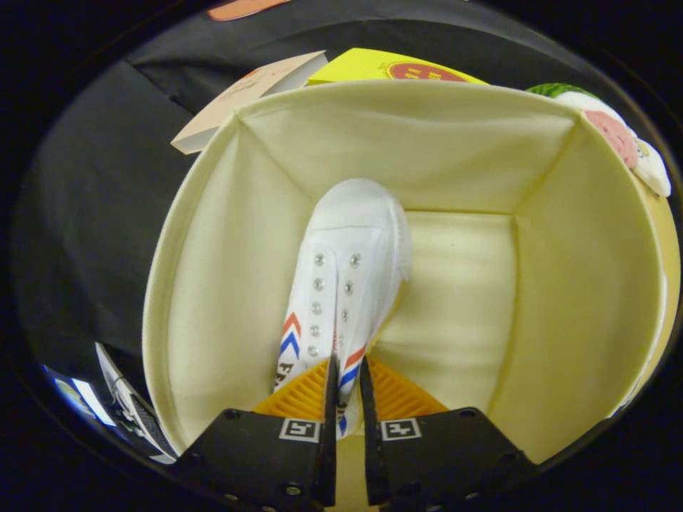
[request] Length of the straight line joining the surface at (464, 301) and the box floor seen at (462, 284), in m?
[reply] 0.017m.
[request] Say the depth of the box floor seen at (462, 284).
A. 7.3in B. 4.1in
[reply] A
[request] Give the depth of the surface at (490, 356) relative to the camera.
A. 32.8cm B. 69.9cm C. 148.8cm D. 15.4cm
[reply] D
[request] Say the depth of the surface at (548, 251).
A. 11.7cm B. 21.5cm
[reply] A
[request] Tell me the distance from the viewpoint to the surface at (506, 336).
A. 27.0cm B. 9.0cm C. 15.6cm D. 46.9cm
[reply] C
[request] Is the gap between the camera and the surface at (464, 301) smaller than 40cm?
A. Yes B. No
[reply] A
